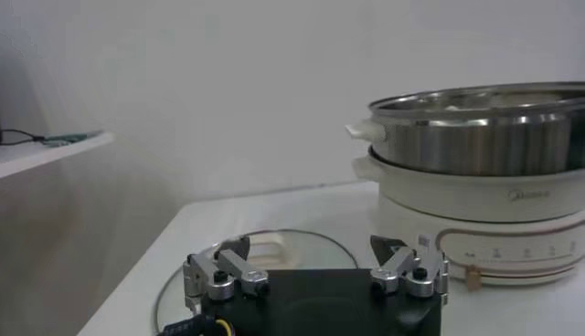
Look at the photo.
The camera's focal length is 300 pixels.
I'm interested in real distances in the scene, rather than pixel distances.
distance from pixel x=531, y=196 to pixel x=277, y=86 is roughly 540 millimetres
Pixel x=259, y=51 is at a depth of 684 millimetres.
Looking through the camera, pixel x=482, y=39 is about 688 millimetres away.
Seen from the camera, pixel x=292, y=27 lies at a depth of 671 millimetres.
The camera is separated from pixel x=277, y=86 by 707 millimetres.
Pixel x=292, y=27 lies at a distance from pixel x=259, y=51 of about 90 millimetres.
